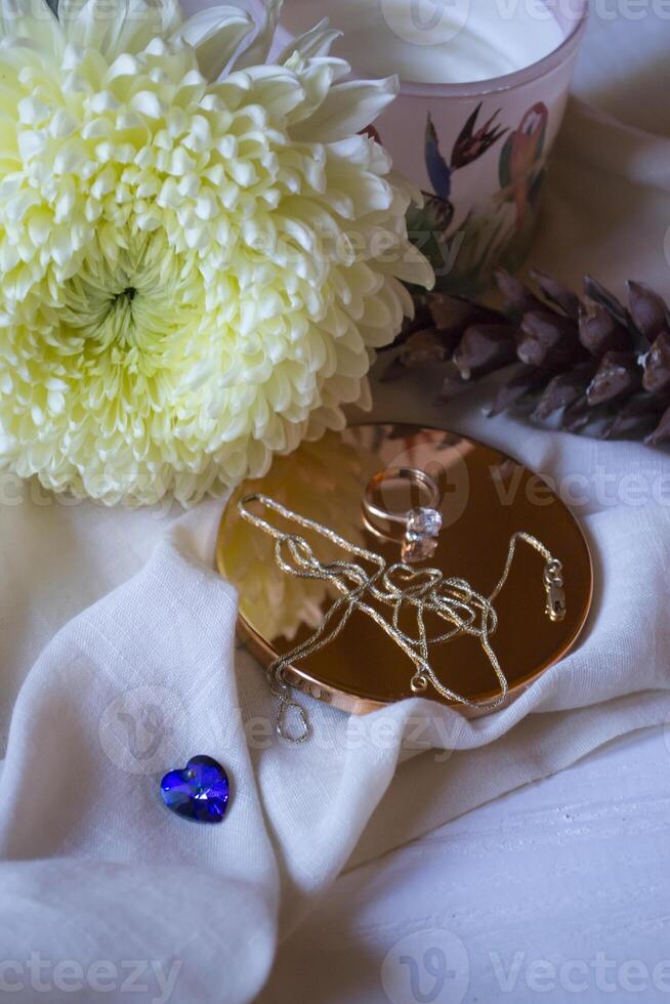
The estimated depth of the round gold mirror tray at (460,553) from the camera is 432 mm.
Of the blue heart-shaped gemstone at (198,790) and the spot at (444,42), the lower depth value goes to the blue heart-shaped gemstone at (198,790).
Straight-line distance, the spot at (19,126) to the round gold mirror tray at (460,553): 159 mm.
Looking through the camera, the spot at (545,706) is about 399 mm away.
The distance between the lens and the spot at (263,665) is 412 mm.
